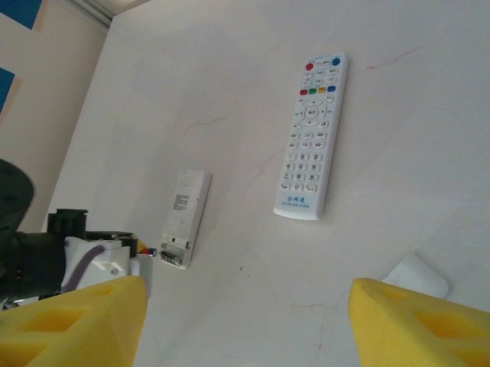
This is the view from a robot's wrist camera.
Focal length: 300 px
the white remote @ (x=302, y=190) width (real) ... 0.047 metres.
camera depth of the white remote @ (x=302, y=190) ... 0.293 metres.
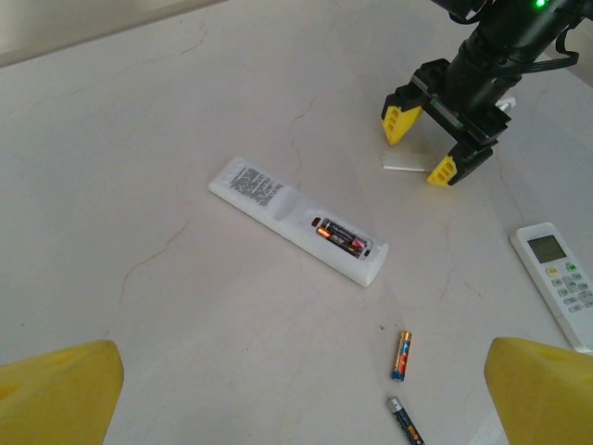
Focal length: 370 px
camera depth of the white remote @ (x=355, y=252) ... 0.338 metres.
